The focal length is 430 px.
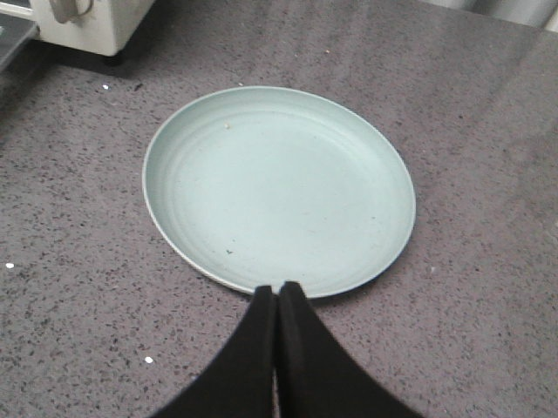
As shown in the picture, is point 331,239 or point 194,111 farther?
point 194,111

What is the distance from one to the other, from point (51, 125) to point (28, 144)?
0.081 feet

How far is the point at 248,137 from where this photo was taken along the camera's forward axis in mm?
368

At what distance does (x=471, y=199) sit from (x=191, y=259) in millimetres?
251

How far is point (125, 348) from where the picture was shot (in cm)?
24.9

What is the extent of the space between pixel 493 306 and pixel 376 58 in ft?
0.982

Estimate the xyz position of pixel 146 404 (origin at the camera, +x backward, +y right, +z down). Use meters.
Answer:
(-0.234, -0.070, 0.111)

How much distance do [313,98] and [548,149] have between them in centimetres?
25.5

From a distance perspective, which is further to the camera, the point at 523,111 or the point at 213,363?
the point at 523,111

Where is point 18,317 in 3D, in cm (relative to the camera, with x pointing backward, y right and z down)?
(-24.9, -14.8, 6.8)

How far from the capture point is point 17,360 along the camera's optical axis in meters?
0.236

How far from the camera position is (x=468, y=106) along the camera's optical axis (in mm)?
463

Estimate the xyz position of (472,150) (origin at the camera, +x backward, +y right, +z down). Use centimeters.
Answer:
(-41.8, 18.9, -4.7)

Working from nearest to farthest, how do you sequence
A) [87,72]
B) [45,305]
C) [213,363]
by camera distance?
[213,363], [45,305], [87,72]

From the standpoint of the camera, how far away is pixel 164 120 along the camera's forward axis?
369 millimetres

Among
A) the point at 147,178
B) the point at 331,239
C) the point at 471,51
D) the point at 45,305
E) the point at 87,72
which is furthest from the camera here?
the point at 471,51

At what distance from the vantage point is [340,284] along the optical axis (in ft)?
0.928

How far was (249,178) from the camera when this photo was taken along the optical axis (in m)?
0.340

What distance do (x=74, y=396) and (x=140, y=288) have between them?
68 millimetres

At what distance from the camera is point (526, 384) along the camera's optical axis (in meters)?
0.279

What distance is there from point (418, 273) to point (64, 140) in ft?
0.944

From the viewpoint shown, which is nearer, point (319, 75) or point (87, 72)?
point (87, 72)

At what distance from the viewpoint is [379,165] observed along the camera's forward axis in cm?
35.9
